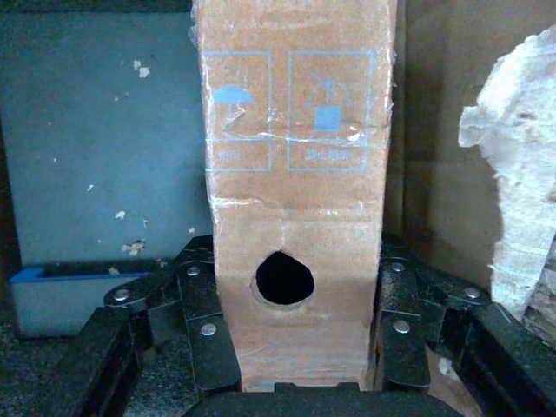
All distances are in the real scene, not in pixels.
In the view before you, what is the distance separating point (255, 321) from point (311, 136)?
0.059 m

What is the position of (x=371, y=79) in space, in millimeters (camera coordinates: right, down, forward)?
(25, -34, 101)

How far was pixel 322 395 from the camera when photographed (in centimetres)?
7.0

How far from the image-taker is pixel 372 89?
10.1cm

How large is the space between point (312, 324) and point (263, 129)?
61 mm

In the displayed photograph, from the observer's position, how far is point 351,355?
12.2cm

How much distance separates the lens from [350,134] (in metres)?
0.104

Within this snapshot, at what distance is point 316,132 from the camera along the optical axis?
0.341 feet

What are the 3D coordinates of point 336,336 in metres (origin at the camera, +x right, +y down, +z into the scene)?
(0.018, 0.041, 0.120)

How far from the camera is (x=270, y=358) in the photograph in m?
0.121

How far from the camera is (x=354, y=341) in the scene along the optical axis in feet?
0.394

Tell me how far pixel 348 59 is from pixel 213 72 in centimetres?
3.6

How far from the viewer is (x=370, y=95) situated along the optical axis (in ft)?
0.334

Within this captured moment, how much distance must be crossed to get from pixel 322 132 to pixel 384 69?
0.075 ft

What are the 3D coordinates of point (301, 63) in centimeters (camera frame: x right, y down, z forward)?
(0.6, -3.8, 10.0)

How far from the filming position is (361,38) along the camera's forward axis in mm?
98
